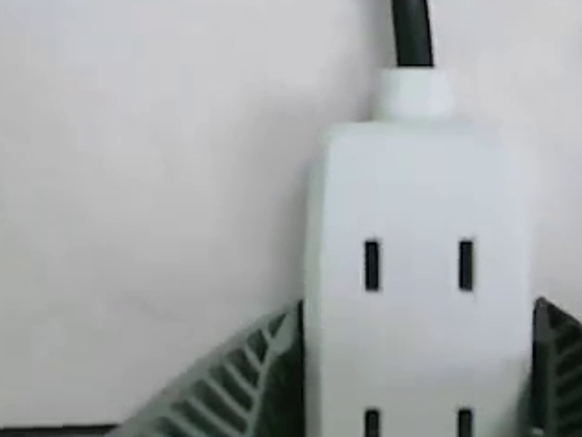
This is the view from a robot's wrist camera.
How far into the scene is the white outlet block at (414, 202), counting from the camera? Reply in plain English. Looks like 10.4cm.
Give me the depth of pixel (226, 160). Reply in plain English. Estimated at 12.5cm.
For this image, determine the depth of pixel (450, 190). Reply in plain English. 10.3cm or so.
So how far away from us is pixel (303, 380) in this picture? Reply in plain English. Close to 11.4cm.
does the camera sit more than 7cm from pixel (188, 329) Yes
